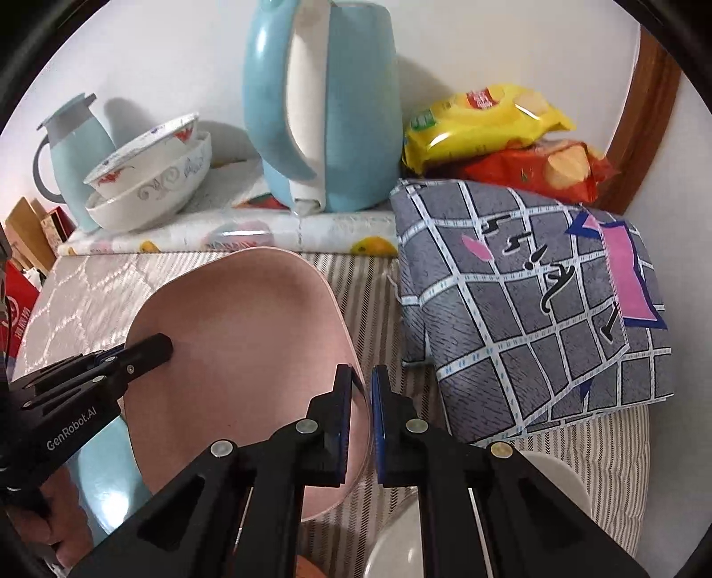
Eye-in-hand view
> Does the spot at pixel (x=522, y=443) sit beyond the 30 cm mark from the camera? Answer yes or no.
No.
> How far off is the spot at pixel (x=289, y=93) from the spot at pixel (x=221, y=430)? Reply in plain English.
A string stretched from the spot at pixel (x=221, y=430) to the spot at pixel (x=289, y=93) would measure 23.4 cm.
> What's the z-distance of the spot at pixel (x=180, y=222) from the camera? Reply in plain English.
The depth at the spot at pixel (x=180, y=222) is 23.9 cm.
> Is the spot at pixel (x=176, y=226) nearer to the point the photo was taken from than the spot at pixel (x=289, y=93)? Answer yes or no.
No.
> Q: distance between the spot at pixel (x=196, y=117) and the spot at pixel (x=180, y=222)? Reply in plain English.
Between the spot at pixel (x=196, y=117) and the spot at pixel (x=180, y=222), the distance is 13.5 cm.
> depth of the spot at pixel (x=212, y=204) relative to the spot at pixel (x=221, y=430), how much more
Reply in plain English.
The offset in depth of the spot at pixel (x=212, y=204) relative to the spot at pixel (x=221, y=430) is 14.4 cm.
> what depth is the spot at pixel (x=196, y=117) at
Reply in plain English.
The distance between the camera and the spot at pixel (x=196, y=117) comes out to 22.6 cm.
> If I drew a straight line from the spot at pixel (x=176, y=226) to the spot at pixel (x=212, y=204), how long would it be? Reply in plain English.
Straight-line distance, the spot at pixel (x=176, y=226) to the spot at pixel (x=212, y=204): 6.9 cm.
